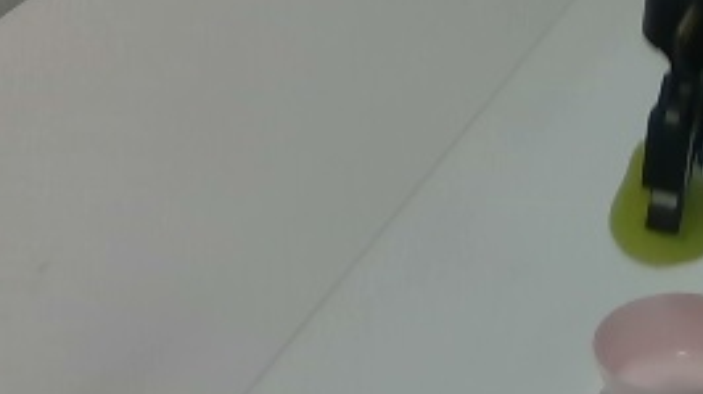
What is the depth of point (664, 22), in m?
0.951
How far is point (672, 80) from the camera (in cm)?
96.6
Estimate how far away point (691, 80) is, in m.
0.963
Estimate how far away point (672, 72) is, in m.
0.965
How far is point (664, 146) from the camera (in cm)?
96.7
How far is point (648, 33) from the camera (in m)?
0.967
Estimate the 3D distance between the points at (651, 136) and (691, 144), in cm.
4.3
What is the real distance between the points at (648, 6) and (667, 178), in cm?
10.4
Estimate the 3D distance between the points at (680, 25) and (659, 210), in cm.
12.5
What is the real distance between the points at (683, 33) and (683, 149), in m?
0.068
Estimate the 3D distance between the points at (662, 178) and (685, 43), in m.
0.085
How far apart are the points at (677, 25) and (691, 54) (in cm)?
1.9
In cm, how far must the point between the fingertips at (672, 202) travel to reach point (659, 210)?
4.9
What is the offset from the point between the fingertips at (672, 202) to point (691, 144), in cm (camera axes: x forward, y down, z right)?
-6.9, -3.1, 0.7
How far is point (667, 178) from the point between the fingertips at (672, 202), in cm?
7.9
